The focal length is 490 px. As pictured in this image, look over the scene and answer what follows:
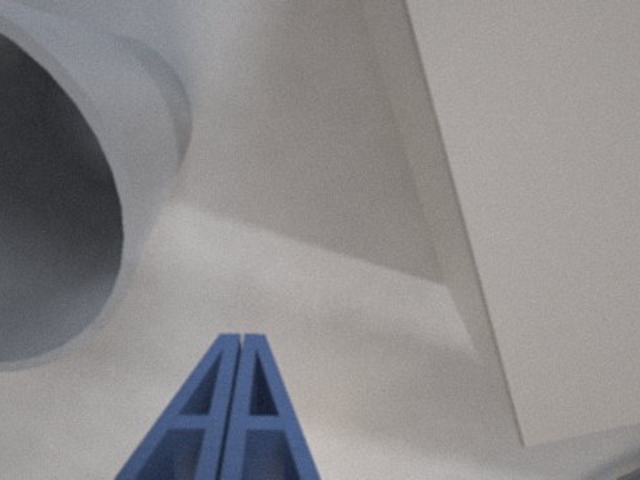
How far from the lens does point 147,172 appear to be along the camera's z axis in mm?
109

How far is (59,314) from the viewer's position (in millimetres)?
126

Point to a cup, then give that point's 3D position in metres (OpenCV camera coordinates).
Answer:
(4, 178), at (-0.110, -0.022, 0.163)

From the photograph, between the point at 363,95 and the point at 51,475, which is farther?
the point at 51,475

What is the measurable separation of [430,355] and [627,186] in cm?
14.7

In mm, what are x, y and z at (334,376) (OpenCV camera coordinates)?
(7, 68, 244)

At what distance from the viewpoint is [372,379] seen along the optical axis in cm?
24.5

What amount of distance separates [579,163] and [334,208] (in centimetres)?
11.2

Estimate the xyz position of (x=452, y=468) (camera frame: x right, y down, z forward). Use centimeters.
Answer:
(7.1, 12.3, 26.9)

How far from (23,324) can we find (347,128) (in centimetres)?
13.1

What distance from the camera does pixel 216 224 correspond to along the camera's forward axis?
21.0cm

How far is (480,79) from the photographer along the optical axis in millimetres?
99

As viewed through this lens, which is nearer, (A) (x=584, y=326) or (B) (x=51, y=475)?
(A) (x=584, y=326)

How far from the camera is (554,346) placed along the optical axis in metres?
0.125

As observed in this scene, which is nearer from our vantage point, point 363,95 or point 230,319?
point 363,95

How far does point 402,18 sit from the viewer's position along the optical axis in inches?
3.90

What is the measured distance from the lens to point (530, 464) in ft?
0.877

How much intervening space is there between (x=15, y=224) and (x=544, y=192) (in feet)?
0.518
